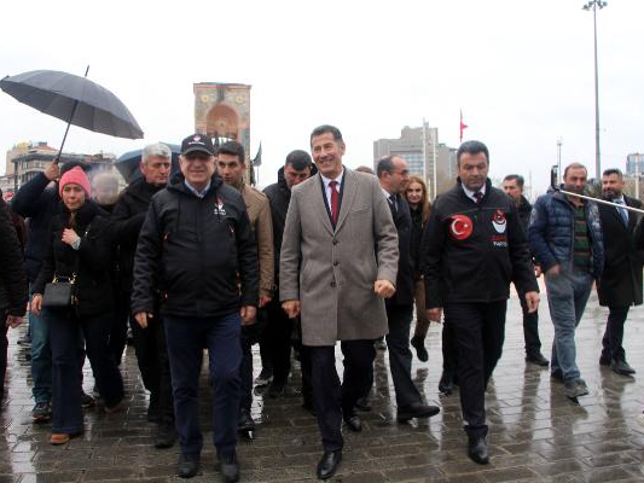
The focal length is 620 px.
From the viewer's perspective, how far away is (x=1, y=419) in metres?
5.06

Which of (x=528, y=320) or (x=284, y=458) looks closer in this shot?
(x=284, y=458)

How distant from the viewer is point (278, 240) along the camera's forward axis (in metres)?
5.34

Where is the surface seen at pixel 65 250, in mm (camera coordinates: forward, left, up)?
(4647, 1913, -67)

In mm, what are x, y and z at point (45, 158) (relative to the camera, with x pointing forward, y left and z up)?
(66986, 29790, 8913)

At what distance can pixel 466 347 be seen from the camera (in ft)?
14.1

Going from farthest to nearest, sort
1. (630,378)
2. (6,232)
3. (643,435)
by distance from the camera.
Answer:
1. (630,378)
2. (643,435)
3. (6,232)

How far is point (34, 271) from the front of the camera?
18.5 feet

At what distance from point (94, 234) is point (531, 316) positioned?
15.0 feet

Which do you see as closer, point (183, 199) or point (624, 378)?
point (183, 199)

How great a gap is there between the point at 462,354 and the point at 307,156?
2186mm

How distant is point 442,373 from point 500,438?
150cm

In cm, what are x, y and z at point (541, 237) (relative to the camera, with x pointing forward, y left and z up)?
(585, -206, 4)

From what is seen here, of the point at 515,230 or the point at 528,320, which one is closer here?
the point at 515,230

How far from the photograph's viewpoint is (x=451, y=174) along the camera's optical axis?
229ft

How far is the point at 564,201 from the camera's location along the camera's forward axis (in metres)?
5.79

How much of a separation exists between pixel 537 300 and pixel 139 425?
3.19 meters

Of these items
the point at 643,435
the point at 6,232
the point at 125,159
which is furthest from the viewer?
the point at 125,159

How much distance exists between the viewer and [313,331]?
159 inches

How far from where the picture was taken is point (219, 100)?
166 ft

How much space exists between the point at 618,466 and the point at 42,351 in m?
4.35

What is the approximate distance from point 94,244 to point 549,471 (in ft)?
11.3

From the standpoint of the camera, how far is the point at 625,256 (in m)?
6.50
